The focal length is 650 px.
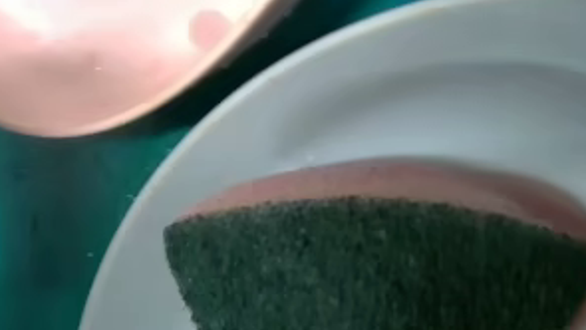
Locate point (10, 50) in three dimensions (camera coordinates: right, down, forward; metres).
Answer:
(-0.063, -0.025, 0.158)

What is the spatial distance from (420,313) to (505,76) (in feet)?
0.108

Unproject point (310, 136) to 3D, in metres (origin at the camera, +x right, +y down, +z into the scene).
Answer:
(0.003, -0.004, 0.100)

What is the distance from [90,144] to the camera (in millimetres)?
154

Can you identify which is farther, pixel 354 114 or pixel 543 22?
pixel 354 114

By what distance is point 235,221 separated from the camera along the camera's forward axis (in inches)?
3.15

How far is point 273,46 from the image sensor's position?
0.120m

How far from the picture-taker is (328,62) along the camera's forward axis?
91 millimetres

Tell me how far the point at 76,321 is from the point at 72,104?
0.057 meters

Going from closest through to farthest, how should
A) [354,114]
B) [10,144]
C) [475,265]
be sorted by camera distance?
[475,265] → [354,114] → [10,144]

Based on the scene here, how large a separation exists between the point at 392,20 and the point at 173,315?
71mm

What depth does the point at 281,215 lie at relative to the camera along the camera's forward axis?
0.252ft

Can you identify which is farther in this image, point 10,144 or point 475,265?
point 10,144

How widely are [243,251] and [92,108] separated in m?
0.061

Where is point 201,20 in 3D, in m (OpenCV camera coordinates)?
(-0.016, -0.026, 0.126)

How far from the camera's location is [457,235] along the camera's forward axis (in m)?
0.072

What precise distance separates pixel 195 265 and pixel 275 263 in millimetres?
12

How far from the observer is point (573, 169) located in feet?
0.272

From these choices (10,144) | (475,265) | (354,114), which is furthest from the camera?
(10,144)

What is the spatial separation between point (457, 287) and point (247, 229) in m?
0.026

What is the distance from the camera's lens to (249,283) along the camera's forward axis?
79 millimetres

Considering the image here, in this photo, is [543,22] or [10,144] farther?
[10,144]

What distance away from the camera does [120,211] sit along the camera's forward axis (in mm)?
149
